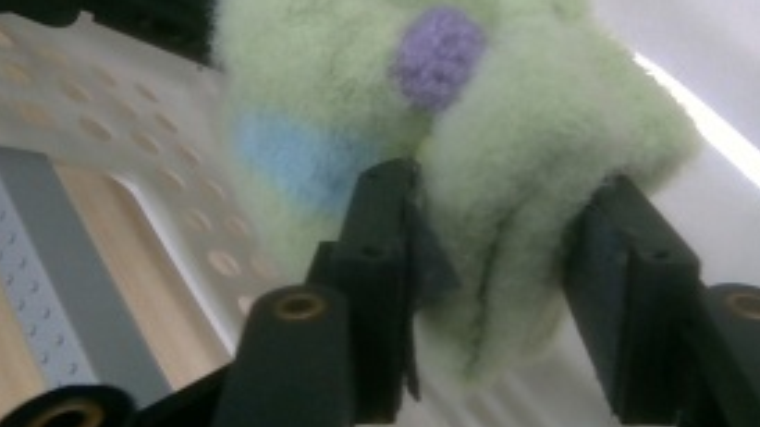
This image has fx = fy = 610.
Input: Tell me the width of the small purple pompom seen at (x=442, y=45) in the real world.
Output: 11 mm.
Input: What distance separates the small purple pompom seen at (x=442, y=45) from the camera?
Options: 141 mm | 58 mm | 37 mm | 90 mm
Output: 90 mm
